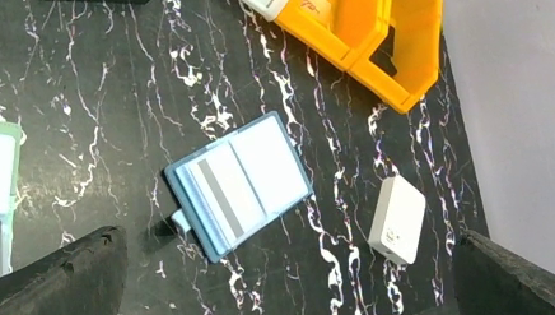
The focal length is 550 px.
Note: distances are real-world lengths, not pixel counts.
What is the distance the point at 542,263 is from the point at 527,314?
86.6 cm

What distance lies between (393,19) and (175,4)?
0.374m

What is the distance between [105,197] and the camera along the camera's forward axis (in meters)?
0.488

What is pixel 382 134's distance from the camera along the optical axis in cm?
76.5

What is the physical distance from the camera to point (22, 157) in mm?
450

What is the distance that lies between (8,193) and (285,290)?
29.7 centimetres

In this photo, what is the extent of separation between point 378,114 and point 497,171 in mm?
284

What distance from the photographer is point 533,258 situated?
34.42 inches

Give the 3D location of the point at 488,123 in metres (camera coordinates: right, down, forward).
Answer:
(0.358, -0.058, 0.921)

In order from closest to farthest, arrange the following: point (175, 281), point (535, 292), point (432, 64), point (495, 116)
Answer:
1. point (535, 292)
2. point (175, 281)
3. point (432, 64)
4. point (495, 116)

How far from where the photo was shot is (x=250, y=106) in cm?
62.0

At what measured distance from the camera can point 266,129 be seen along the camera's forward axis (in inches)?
23.70

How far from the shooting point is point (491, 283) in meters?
0.115

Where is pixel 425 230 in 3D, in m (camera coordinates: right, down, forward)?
(0.214, 0.104, 0.783)

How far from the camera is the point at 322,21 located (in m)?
0.724

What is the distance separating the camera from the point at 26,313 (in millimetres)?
94

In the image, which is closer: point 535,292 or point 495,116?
point 535,292

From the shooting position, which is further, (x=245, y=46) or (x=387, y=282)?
(x=387, y=282)

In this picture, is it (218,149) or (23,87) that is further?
(218,149)

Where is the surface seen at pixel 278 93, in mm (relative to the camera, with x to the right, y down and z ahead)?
(2, -75, 652)

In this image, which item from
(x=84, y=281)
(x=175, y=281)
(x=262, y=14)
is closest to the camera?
(x=84, y=281)

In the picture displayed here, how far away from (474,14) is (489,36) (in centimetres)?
4.8

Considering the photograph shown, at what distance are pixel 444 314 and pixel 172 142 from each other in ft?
1.556
